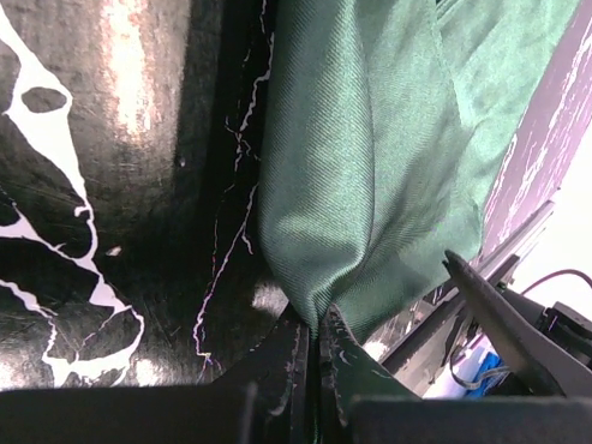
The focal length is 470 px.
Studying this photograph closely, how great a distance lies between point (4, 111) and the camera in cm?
8.1

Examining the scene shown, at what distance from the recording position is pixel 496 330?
17.9 centimetres

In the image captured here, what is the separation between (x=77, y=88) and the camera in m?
0.09

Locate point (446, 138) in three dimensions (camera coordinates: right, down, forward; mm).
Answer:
(72, -40, 222)

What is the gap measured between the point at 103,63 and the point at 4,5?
0.058 feet

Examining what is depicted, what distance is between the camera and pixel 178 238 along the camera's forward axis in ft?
0.41

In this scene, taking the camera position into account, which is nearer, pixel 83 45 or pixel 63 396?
pixel 63 396

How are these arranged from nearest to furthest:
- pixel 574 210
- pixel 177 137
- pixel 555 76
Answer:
pixel 177 137 → pixel 555 76 → pixel 574 210

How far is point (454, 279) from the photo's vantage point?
0.646 feet

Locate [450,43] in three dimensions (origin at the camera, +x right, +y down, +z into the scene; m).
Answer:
(0.065, -0.074, 0.195)

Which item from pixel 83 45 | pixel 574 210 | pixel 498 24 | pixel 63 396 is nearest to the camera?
pixel 63 396

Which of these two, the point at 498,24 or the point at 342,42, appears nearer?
the point at 342,42

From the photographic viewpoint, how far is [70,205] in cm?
9.7

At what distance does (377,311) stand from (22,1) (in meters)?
0.16

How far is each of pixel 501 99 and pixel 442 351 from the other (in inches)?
11.55

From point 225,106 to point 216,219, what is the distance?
0.03 meters

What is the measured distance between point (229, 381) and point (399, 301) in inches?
5.59

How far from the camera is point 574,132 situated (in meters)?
0.57

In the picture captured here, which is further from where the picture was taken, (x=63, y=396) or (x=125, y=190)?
(x=125, y=190)

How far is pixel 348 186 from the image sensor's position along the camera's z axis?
0.443 feet

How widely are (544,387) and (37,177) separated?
0.17m

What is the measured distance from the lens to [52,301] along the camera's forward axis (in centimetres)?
10.3

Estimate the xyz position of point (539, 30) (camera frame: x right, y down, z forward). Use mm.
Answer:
(136, -107, 257)
